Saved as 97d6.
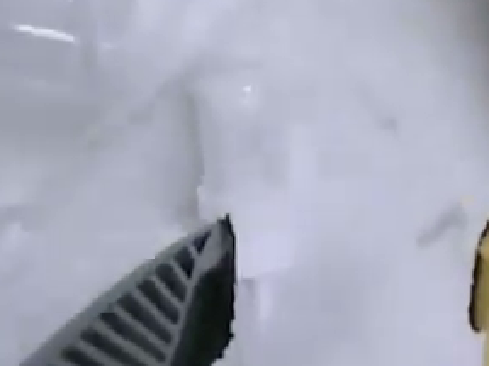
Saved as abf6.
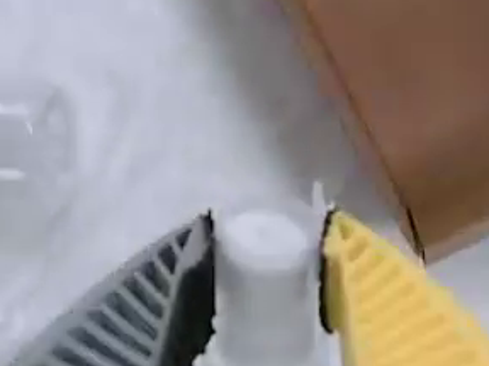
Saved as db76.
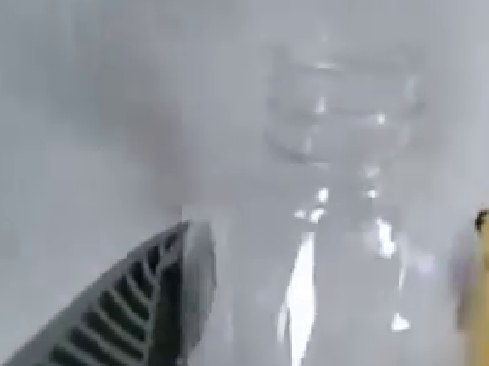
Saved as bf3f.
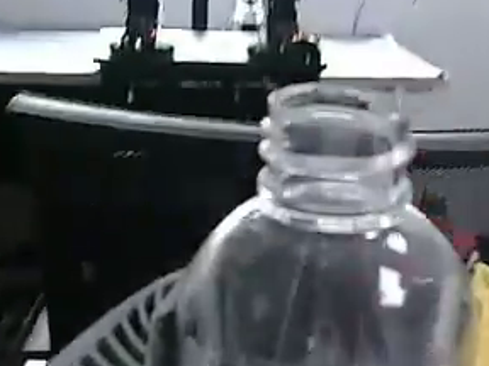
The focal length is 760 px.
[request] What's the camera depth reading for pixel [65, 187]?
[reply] Approx. 27.2 inches.
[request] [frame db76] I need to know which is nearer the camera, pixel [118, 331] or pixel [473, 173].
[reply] Pixel [118, 331].
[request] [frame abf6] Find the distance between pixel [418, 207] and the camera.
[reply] Approx. 10.3 inches.
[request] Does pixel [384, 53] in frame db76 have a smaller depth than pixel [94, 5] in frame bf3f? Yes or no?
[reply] Yes.
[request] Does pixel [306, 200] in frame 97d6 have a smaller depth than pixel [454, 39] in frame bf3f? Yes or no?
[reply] Yes.
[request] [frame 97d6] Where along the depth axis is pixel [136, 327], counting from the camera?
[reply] Approx. 4.2 inches.
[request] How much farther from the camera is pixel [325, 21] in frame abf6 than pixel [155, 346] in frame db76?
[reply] 6.0 inches.
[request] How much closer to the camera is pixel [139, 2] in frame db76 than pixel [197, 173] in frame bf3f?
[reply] 21.7 inches.
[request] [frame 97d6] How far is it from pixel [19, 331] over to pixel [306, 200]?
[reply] Approx. 3.2 inches.
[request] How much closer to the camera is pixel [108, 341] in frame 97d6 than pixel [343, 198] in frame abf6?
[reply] 6.5 inches.
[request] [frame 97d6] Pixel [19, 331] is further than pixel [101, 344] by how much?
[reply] Approx. 3.9 inches.
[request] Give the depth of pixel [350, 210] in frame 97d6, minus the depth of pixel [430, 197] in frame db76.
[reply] 1.7 inches.
